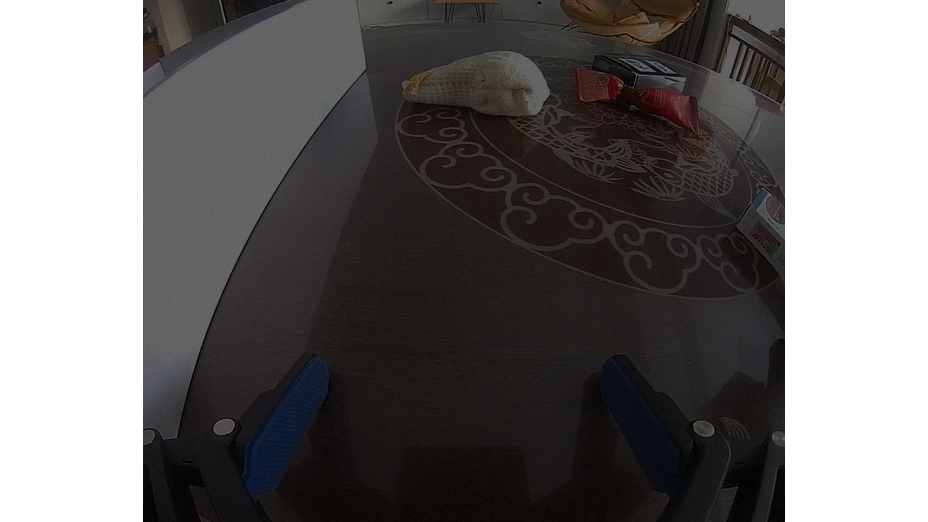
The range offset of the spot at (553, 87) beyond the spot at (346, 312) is 12.9 centimeters.
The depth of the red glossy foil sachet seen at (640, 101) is 22.3 centimeters.
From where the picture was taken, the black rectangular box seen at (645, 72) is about 23.1 centimeters away.
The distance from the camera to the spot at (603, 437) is 9.2 centimeters.
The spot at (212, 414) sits 9.1 centimeters from the camera.
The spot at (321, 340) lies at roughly 11.4 centimeters from the camera.
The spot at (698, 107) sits 26.4 centimeters from the camera.
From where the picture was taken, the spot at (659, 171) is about 18.1 centimeters away.
